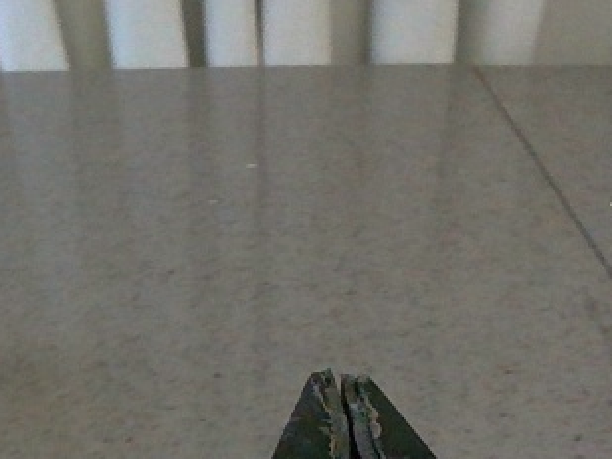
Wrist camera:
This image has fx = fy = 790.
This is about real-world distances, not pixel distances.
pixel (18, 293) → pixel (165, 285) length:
75 mm.
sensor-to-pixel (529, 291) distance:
412 mm.
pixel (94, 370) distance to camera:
348 mm.
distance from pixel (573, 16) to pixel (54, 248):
503 mm.
